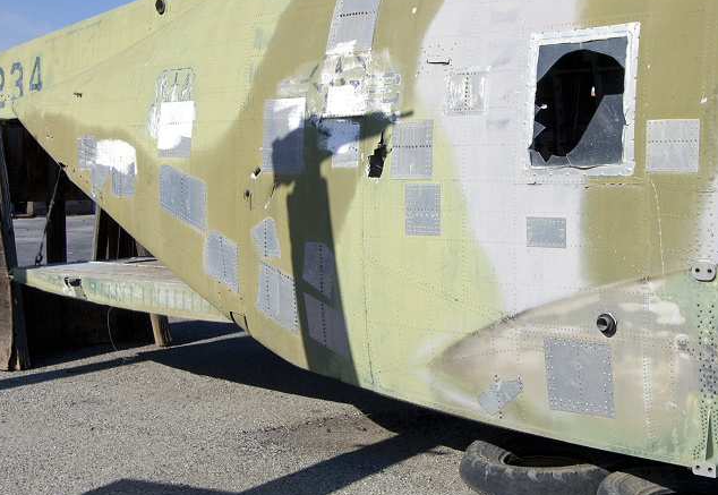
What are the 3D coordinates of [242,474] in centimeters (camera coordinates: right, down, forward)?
(-81, 159, 592)

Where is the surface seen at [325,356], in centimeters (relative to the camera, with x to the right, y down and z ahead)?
(-24, 80, 613)

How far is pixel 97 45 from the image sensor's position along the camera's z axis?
30.2ft

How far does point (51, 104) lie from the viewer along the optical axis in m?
8.96

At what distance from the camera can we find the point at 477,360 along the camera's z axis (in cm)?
515

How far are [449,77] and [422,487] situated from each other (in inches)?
107

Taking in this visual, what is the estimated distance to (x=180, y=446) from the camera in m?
6.58

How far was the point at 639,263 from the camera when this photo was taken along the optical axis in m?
4.42

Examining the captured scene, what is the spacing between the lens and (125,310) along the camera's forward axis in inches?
425

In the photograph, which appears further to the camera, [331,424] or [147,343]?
[147,343]

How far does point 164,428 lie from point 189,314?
976 millimetres

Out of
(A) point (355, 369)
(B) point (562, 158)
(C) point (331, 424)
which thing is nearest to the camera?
(B) point (562, 158)

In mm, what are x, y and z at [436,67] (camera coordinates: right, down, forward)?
(514, -1193, 5309)

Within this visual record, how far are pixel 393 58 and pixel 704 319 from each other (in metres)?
2.70

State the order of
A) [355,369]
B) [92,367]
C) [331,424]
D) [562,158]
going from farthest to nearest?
[92,367], [331,424], [355,369], [562,158]

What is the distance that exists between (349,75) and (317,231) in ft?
3.80

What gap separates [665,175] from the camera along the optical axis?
431cm

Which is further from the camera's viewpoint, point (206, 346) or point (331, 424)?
point (206, 346)

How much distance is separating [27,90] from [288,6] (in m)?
4.74

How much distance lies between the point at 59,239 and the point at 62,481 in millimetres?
5360

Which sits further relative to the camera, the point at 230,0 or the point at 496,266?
the point at 230,0

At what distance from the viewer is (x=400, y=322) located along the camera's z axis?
5532 mm

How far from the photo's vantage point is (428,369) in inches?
213
